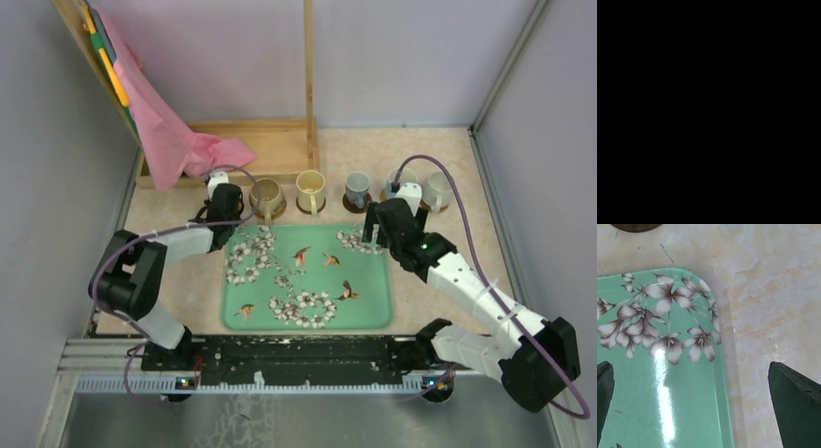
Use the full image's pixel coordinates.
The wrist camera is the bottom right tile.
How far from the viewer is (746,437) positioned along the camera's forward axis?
0.913 feet

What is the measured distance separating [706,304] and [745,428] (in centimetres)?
12.9

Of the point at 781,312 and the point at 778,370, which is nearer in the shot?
the point at 778,370

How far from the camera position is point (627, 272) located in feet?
0.863

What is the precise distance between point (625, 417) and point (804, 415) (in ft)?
0.705

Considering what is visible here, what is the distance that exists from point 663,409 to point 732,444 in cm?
7.5

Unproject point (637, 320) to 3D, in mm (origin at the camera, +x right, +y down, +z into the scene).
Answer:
(-72, -15, 276)

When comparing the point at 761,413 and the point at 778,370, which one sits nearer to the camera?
the point at 778,370

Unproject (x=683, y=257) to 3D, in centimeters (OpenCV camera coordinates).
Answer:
(-2.6, -7.9, 28.0)

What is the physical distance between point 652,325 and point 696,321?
44 mm

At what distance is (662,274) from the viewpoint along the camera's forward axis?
26.9cm

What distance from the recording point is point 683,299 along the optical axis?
0.276 m

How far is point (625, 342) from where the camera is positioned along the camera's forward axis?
276mm

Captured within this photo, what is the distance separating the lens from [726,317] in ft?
0.916

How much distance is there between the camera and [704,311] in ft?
0.902

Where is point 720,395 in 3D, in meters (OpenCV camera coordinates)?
(0.011, 0.058, 0.273)

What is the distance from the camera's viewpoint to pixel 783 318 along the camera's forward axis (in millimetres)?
278

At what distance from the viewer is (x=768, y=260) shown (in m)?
0.279

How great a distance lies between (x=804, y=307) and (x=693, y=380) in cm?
13.2

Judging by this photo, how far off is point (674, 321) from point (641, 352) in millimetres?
45

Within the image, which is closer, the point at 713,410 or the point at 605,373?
the point at 605,373
